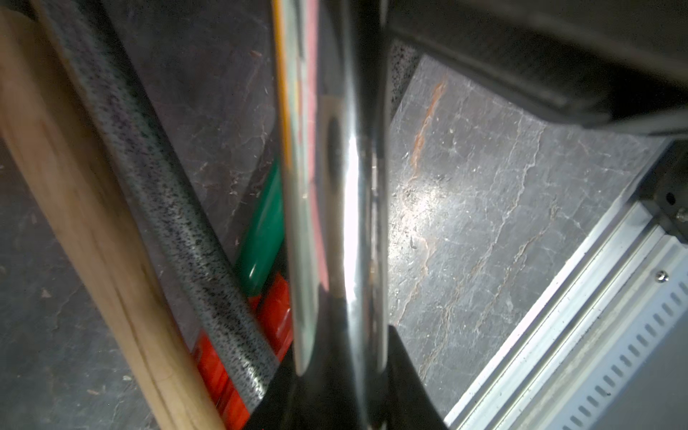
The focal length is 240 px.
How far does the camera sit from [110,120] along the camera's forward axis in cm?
9.9

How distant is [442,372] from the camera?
0.613 feet

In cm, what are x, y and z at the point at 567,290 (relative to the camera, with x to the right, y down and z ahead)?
(17.9, 6.1, 19.4)

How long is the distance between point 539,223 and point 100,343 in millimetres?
308

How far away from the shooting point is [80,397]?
0.501ft

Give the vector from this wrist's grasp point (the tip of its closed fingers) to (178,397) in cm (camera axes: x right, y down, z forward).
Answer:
(-8.2, 3.6, 2.2)

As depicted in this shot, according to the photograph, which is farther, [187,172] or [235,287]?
[187,172]

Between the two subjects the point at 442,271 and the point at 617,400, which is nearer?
the point at 442,271

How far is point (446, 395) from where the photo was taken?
0.625 ft

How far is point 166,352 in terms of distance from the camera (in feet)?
0.386

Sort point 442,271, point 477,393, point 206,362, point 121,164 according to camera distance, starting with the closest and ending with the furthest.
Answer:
point 121,164
point 206,362
point 442,271
point 477,393

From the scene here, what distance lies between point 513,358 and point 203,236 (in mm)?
243

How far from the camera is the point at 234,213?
15.0 cm

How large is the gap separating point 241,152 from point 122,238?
0.070 m

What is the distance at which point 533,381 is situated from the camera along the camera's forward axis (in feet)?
0.664

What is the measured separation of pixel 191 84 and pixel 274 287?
11.9 centimetres

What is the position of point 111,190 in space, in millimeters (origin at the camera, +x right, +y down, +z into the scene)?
(-112, -9, 115)

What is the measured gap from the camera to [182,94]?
0.451 feet

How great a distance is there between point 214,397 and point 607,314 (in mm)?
301

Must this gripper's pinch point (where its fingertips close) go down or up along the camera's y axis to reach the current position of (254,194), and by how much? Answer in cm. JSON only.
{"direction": "up", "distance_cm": 6.0}

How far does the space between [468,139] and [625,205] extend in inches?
5.71

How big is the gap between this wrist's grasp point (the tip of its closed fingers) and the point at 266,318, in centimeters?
6.2

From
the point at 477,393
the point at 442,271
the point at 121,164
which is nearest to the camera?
the point at 121,164

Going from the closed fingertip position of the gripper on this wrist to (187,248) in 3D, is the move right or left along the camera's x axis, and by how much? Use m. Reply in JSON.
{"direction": "left", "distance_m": 0.072}

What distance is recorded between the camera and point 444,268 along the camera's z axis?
17.5 cm

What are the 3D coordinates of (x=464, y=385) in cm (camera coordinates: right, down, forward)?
(9.4, 13.1, 19.2)
